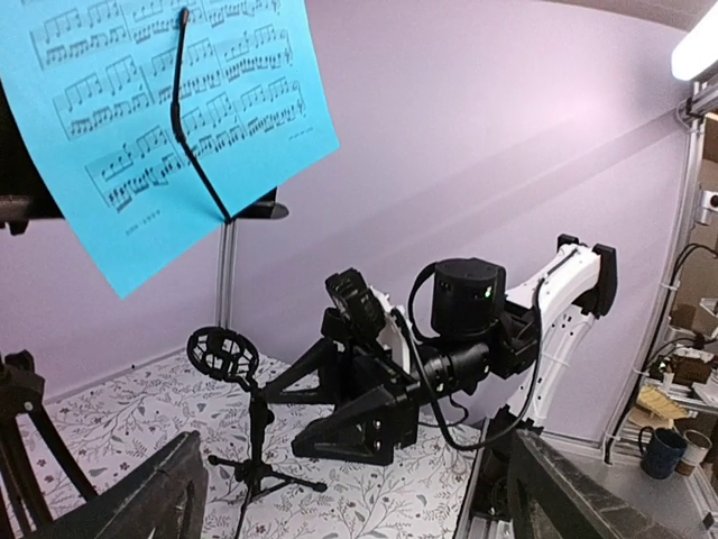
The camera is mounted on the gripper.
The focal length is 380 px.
Input: Would a person carrying the thin tripod leg near column 43, row 423 over to the small microphone tripod near column 218, row 350 have to move it toward the right or the left side of the photo?
Output: right
Input: Thinking about the small microphone tripod near column 218, row 350, would the thin tripod leg near column 43, row 423 need to go farther away from the camera or closer to the camera to end up in the same spot?
Output: farther
